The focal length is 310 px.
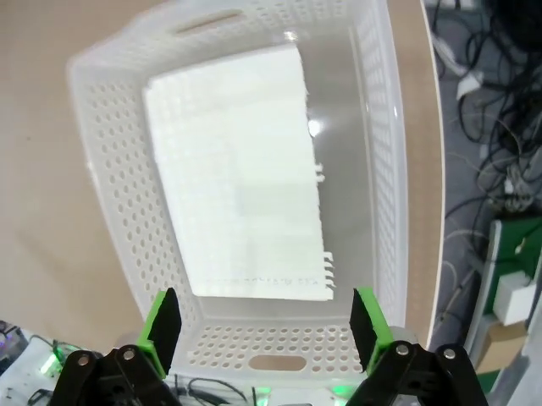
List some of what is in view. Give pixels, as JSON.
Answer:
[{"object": "white mesh basket", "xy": [119, 212]}]

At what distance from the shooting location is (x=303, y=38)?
0.206 meters

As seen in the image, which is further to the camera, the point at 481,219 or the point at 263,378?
the point at 481,219

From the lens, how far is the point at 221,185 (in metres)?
0.261

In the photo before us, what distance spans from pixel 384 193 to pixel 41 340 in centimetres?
104.1

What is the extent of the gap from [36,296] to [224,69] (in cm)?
48.8

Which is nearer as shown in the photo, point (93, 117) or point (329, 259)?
point (93, 117)

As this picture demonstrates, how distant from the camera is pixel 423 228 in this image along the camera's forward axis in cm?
24.3

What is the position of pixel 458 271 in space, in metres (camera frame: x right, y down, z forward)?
(0.779, 0.252, 1.100)

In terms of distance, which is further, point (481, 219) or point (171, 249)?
point (481, 219)

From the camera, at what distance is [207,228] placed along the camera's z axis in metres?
0.279

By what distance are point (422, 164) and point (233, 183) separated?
15.7 cm

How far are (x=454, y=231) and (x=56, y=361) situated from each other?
4.809ft

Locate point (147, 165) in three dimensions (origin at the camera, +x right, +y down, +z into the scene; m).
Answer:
(-0.111, -0.041, 0.258)

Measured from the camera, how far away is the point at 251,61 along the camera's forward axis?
21.9cm

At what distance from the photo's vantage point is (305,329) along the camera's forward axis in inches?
11.28

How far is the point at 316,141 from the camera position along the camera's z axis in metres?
0.234

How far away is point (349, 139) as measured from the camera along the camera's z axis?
0.750 ft
